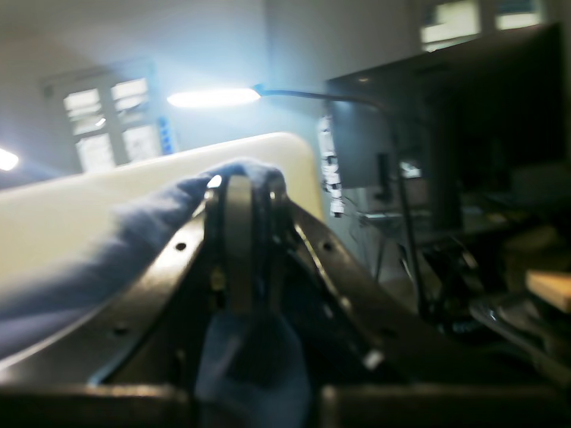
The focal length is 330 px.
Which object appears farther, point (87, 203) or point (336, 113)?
point (336, 113)

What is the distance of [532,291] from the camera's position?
0.494 meters

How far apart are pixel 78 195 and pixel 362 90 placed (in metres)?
0.756

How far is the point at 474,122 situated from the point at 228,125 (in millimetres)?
1176

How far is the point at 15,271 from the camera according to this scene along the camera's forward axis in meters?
0.528

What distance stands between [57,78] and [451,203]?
2.135 meters

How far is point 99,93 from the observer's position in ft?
6.095

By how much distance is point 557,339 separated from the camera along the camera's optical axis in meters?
0.432

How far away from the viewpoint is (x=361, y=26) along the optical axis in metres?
1.935

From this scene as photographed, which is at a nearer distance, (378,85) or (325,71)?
(378,85)

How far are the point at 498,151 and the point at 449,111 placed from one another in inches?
6.89

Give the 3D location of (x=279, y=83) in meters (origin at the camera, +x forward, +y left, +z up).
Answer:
(1.924, 0.039, 0.771)

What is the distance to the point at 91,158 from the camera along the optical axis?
190.1 cm

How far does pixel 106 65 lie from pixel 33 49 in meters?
0.416

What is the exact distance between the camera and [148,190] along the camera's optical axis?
0.541 metres

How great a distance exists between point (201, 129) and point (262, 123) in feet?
1.056

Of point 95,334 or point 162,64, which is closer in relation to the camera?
point 95,334

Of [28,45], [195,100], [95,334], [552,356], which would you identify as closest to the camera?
[95,334]

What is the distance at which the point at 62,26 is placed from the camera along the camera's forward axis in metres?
1.784

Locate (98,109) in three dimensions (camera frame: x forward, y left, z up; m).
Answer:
(1.873, 1.104, 0.616)

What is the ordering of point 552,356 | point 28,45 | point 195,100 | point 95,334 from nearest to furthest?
point 95,334 < point 552,356 < point 195,100 < point 28,45

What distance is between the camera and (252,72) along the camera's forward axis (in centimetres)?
190.3

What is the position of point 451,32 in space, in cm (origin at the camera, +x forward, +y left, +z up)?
(201.6, -100.6, 110.2)
